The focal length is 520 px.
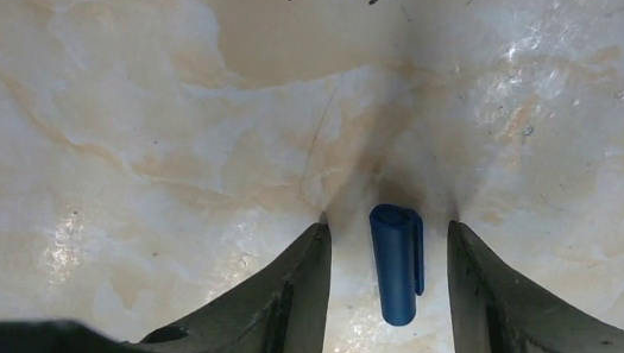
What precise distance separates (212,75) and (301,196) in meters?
0.041

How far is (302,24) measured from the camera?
4.71 inches

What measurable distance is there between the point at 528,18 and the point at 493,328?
0.073 meters

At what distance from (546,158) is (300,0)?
2.97 inches

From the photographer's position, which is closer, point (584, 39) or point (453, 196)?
point (584, 39)

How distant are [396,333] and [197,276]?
0.069 metres

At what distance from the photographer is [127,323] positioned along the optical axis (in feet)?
0.611

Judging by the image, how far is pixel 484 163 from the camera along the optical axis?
0.134 m

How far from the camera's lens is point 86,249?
168 mm

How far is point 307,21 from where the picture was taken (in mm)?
119

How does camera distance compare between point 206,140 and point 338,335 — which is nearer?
point 206,140

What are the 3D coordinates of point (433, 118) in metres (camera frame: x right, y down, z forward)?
(0.031, -0.015, 0.128)

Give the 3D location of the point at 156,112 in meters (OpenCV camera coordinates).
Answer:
(-0.039, -0.017, 0.138)

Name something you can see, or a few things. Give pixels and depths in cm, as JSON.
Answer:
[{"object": "bench", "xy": [113, 58], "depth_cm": 13.1}, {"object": "blue cap", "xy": [398, 263], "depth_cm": 14.4}]

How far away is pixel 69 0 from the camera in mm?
124

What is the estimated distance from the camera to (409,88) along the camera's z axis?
4.92 inches

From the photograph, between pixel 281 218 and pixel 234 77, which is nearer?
pixel 234 77

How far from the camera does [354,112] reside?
0.131m
